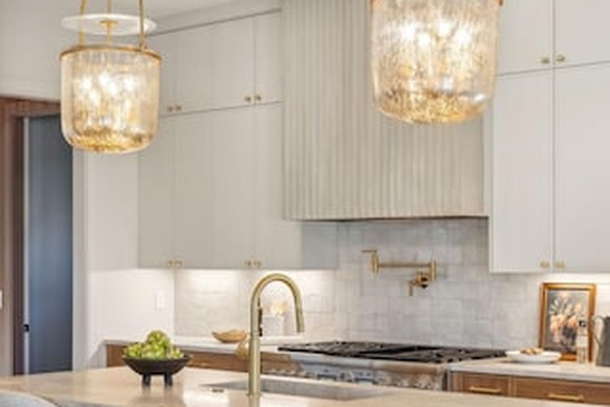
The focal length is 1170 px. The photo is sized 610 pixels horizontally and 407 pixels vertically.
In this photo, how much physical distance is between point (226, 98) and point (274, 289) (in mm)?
1197

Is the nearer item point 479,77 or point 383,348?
point 479,77

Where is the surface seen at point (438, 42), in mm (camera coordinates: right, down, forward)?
(380, -457, 3408)

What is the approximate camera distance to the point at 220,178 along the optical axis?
22.9 ft

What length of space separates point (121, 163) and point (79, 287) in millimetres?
842

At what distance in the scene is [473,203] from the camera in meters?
5.84

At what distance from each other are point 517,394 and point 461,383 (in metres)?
0.27

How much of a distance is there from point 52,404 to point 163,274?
3.67 m

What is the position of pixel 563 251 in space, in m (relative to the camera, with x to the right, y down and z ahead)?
(1.20, 0.23, 5.55)

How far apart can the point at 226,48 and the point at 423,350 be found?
2210 mm

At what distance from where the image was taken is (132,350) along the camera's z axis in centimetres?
435

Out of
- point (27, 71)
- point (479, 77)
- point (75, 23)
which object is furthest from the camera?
point (27, 71)

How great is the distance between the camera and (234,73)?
6958 millimetres

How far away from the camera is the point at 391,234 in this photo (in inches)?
260

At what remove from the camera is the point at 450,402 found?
154 inches

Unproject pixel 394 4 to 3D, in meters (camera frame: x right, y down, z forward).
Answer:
(0.26, -0.57, 3.45)

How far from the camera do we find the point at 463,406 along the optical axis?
12.5 feet

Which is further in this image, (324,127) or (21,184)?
(21,184)

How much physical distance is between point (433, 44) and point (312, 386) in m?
1.48

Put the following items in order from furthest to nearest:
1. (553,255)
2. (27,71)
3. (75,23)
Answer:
(27,71) → (553,255) → (75,23)

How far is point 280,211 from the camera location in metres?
6.70

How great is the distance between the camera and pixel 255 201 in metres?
6.82

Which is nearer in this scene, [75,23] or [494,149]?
[75,23]
